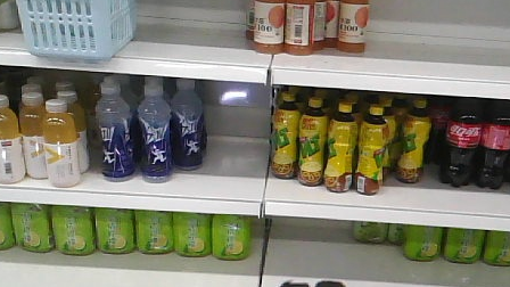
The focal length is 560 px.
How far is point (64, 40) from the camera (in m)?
1.028
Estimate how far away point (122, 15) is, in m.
1.103
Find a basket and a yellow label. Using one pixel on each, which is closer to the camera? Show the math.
Basket: pixel (77, 7), depth: about 99.9 cm
Yellow label: pixel (417, 129), depth: about 130.4 cm
Compare the depths: 99.9 < 130.4
Answer: basket
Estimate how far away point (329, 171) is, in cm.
128.0
